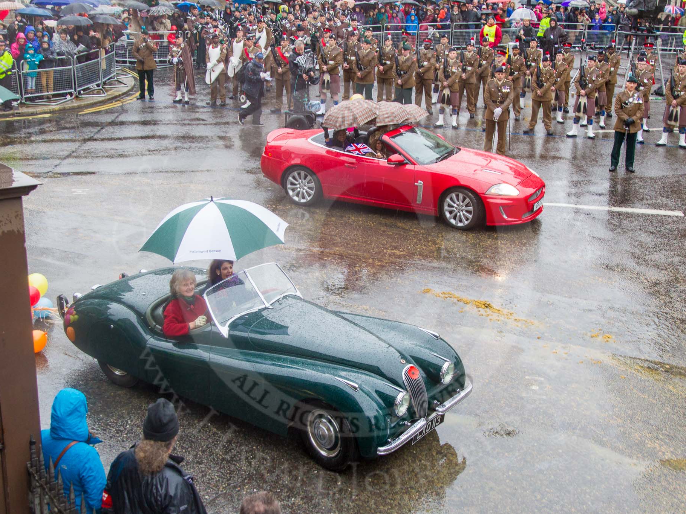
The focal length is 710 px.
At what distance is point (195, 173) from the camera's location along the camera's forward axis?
1344cm

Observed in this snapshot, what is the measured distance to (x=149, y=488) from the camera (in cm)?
392

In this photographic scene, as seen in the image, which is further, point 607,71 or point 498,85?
point 607,71

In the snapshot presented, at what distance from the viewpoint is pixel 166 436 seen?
3952mm

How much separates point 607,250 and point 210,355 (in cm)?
652

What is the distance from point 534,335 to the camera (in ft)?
25.4

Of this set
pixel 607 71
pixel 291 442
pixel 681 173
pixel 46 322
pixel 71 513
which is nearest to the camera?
pixel 71 513

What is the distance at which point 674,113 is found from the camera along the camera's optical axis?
16.6 meters

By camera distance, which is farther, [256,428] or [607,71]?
[607,71]

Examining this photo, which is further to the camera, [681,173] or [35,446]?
[681,173]

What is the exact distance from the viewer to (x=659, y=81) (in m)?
23.1

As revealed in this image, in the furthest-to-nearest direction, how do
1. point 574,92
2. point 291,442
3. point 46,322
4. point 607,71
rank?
point 574,92
point 607,71
point 46,322
point 291,442

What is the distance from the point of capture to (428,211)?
36.2ft

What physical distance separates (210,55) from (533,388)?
51.4 feet

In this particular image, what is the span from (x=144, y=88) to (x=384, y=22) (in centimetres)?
1323

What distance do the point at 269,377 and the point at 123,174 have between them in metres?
8.94

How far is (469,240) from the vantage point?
34.4ft

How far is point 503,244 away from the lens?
10.3 metres

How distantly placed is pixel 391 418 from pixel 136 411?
2.45m

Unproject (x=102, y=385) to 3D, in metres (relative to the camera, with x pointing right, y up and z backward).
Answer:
(-2.29, -1.22, -6.79)

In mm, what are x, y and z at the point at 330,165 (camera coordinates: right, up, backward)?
(-203, 1475, -11489)

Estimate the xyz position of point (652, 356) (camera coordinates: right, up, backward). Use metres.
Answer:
(3.22, -1.03, -7.34)

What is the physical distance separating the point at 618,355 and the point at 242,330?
397 centimetres
